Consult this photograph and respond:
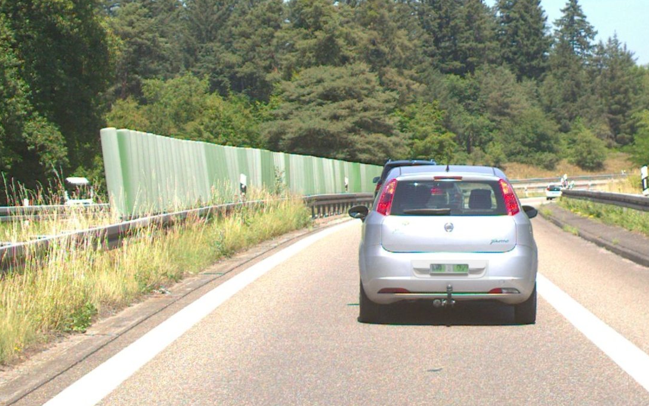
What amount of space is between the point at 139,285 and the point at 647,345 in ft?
21.4

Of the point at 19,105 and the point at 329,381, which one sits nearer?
the point at 329,381

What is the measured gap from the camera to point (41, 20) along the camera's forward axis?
74.8 metres

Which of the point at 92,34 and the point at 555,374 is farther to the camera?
the point at 92,34

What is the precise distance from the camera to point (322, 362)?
1559 cm

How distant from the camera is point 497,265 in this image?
17.6 metres

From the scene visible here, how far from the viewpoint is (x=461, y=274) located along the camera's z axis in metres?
17.7

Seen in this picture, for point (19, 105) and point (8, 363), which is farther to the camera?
point (19, 105)

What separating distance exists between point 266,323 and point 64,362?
3.87 m

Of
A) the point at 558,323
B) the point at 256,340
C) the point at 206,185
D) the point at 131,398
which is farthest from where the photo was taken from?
the point at 206,185

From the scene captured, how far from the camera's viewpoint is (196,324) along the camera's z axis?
19235 mm

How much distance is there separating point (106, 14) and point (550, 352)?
5912cm

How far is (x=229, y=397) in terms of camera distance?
13223mm

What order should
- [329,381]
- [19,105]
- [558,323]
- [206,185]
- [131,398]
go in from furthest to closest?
[19,105], [206,185], [558,323], [329,381], [131,398]

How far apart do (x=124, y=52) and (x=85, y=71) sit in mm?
2186

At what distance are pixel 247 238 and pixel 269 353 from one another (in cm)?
1730

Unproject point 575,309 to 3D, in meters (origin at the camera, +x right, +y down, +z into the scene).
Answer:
(2.64, 1.11, 21.43)

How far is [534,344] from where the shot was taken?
17.1 meters

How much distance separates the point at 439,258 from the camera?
17.7 m

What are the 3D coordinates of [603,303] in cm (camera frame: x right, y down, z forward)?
(307, 109, 2246)

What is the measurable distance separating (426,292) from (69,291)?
3.06 m

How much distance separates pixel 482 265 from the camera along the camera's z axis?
57.9 ft

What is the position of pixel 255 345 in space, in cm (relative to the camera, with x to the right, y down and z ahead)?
(-57, 116, 1689)
